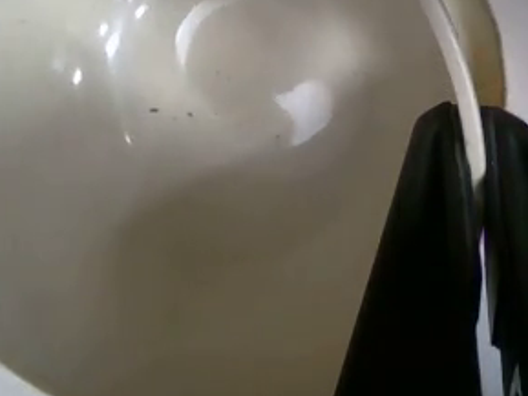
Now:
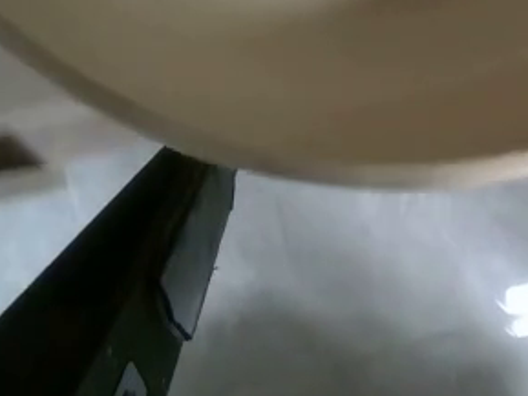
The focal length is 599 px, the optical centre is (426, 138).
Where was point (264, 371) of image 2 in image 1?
out of view
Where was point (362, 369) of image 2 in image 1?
out of view
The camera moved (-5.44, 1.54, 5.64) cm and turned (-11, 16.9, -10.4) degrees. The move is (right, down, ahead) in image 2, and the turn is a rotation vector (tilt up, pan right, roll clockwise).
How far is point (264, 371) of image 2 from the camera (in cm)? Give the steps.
Match in image 1: out of view, so can't triangulate
Depth by eye: about 54.6 cm
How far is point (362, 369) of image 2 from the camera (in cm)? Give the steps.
Match in image 1: out of view, so can't triangulate
Depth by eye: about 55.6 cm
